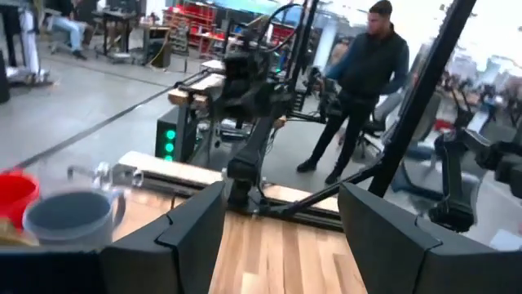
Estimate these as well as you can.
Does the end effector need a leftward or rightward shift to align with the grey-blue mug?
left

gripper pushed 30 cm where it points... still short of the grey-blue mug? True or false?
false

